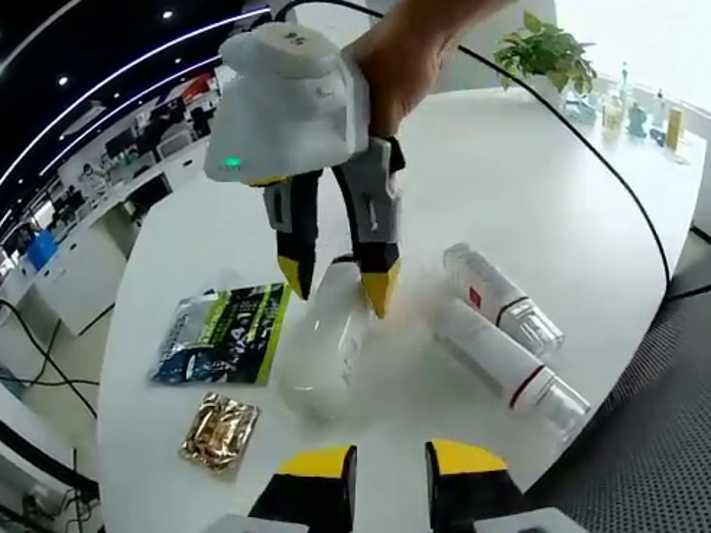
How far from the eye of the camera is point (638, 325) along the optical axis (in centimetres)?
16.4

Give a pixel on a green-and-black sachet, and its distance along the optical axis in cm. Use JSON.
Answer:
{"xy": [221, 337], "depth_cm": 27.0}

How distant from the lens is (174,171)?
1878mm

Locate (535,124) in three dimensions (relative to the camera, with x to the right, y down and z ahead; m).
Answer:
(0.447, -0.385, 0.629)

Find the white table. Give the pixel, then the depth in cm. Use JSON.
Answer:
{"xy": [561, 185], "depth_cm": 35.6}

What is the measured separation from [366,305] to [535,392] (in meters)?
0.134

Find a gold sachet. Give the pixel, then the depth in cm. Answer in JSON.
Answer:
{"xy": [218, 431], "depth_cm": 19.1}

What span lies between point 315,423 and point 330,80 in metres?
0.197

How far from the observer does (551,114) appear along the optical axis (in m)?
0.723

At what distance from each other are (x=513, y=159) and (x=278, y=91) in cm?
47.4

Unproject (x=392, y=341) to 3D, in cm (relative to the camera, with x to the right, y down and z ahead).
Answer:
(2.7, 5.6, 22.2)

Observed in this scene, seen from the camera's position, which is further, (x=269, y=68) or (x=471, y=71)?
(x=471, y=71)

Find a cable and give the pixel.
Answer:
(642, 211)

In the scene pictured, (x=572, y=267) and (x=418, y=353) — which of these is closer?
(x=418, y=353)

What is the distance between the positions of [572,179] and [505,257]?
9.73 inches

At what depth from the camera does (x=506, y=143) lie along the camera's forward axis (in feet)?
1.702

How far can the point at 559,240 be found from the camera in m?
0.266

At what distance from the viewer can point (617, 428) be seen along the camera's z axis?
11.6 centimetres

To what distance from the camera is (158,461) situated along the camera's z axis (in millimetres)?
178

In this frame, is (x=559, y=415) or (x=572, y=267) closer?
(x=559, y=415)

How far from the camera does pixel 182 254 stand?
459 millimetres
